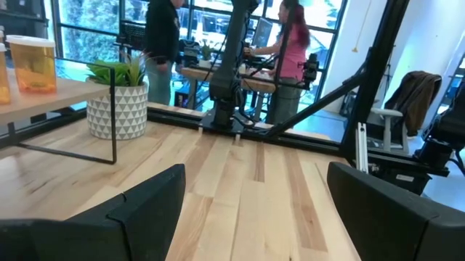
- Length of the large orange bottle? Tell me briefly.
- Estimated 6.6 cm.
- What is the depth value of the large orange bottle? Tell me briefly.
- 28.5 cm or so.
